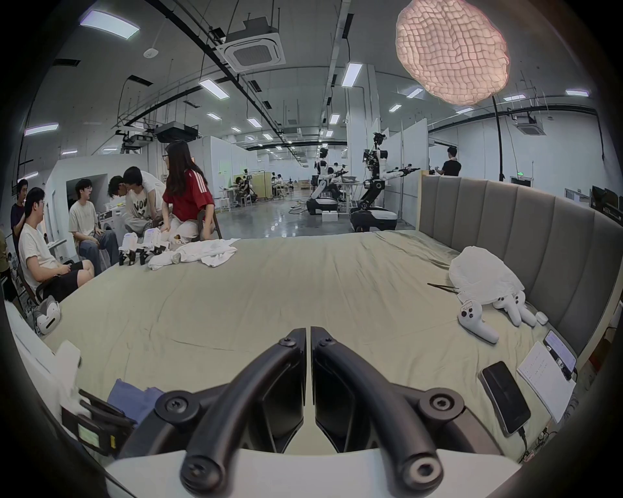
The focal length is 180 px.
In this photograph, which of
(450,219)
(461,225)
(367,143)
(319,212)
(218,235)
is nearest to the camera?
(461,225)

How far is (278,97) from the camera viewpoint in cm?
552.3

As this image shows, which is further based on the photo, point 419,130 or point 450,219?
point 419,130

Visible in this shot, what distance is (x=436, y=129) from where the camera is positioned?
5758 mm

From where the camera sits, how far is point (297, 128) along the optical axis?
6633 mm

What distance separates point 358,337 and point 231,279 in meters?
0.45

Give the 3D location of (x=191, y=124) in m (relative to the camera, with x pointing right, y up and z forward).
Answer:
(-4.757, 4.955, 5.134)

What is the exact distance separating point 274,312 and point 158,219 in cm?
169.7

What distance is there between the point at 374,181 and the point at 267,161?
5.93 m

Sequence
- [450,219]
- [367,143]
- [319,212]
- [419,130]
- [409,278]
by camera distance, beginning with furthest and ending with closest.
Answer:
[367,143], [319,212], [419,130], [450,219], [409,278]

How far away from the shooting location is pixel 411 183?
2.76 metres

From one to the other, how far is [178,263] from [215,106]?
25.350 ft

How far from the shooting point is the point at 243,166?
266.90 inches

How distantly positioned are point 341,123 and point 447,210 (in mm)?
7265

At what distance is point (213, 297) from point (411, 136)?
11.070ft

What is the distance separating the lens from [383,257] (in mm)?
713

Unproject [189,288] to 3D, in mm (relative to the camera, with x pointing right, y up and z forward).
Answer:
(-416, -132, 530)

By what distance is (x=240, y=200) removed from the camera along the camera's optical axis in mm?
6397

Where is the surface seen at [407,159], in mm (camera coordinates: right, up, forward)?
(1669, 1577, 2703)

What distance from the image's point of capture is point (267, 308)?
45.0 cm

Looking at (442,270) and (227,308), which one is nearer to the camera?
(227,308)

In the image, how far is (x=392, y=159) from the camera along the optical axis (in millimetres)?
3352

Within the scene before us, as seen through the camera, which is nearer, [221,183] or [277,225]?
[277,225]
